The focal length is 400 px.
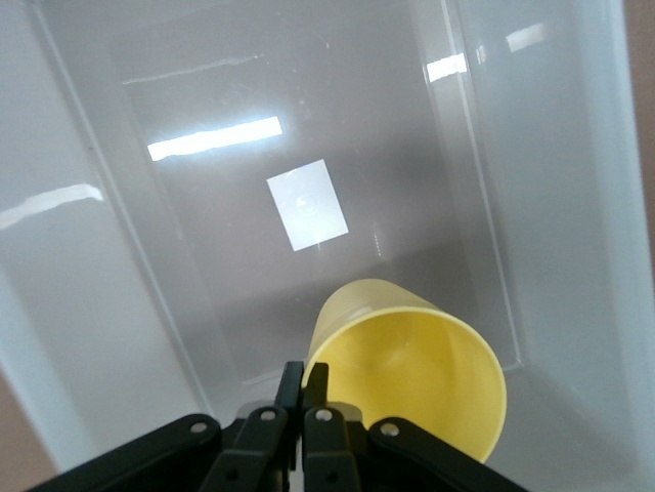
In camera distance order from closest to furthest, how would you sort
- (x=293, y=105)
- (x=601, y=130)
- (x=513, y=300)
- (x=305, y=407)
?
(x=305, y=407) → (x=601, y=130) → (x=293, y=105) → (x=513, y=300)

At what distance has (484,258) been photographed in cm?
24.6

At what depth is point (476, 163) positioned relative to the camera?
0.233 meters

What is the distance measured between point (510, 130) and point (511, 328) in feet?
0.411

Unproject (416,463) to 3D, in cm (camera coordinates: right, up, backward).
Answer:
(2.1, -5.2, -9.7)

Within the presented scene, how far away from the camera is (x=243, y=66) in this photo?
21.5cm

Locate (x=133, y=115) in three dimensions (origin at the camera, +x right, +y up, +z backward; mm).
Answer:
(-110, 75, -220)

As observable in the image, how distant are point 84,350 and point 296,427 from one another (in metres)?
0.115

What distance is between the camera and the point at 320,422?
0.377 feet

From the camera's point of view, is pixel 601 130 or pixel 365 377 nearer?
pixel 601 130

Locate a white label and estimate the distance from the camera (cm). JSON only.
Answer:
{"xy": [307, 205], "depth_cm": 23.4}

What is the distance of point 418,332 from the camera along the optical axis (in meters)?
0.224

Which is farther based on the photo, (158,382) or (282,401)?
(158,382)

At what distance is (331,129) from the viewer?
22.5cm

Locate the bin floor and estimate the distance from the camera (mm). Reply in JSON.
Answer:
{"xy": [205, 92], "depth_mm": 218}

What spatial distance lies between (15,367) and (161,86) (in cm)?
15.3

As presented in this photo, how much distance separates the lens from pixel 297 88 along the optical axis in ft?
0.718

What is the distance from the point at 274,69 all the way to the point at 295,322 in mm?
149

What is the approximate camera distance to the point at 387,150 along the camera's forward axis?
0.750 ft
